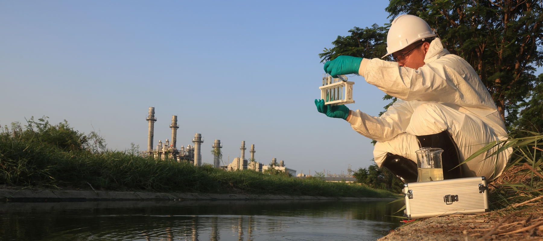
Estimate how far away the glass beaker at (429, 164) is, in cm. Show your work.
Opposite edges: (428, 147), (428, 181)
Real span ≈ 19.8 cm
Apparent span = 181 - 147 = 34 px
Focal length ≈ 410 px
Distance from the camera = focal length × real span / apparent span = 410 × 19.8 / 34 = 238.8 cm
